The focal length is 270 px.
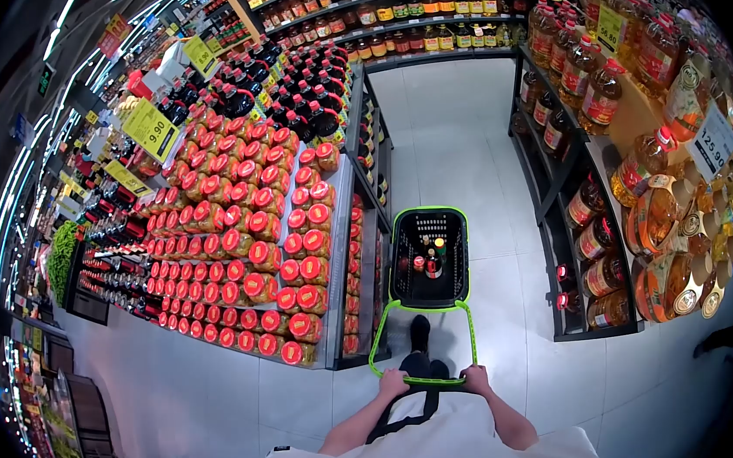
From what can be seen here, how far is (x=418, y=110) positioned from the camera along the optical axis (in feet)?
7.696

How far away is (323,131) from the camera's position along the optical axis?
38.43 inches

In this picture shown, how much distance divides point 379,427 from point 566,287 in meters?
1.310

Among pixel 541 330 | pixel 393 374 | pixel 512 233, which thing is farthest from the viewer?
pixel 512 233

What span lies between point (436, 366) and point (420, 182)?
1.331m

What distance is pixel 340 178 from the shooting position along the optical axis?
978 mm

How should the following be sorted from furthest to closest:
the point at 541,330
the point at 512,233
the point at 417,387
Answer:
the point at 512,233 → the point at 541,330 → the point at 417,387

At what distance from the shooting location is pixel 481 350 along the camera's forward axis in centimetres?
141.4

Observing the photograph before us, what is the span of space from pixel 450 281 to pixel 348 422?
121.9 cm

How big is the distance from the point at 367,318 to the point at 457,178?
4.260 ft

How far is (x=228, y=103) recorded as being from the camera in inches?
36.15

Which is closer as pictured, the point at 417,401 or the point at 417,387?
the point at 417,401

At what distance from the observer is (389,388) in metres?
0.630

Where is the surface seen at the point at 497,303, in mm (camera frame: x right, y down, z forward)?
(832, 476, 1495)

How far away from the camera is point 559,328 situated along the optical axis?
118.0cm

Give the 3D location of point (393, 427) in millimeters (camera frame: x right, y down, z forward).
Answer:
(59, 416, 442)

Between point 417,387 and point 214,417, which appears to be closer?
point 417,387

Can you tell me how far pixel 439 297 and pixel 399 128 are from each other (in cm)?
154.7

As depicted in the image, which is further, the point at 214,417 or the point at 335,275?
the point at 214,417

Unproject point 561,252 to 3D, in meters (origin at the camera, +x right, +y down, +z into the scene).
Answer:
(1.117, 0.139, 1.217)

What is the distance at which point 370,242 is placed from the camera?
1308mm

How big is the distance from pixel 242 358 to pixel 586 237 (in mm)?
2376

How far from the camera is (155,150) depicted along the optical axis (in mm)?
624
